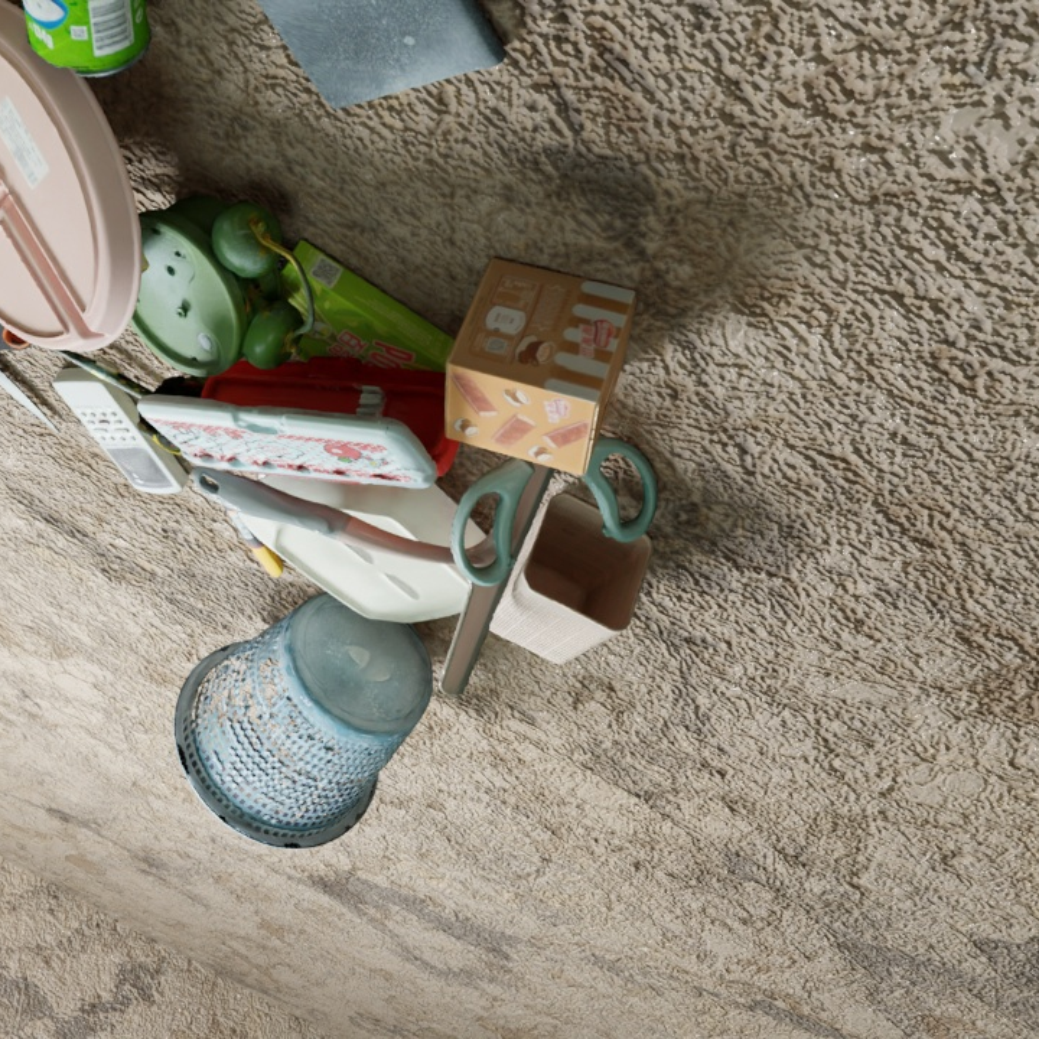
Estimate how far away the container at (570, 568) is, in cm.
103.4
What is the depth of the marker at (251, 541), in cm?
121.9
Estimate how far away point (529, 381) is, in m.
0.79
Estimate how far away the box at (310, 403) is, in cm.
88.5
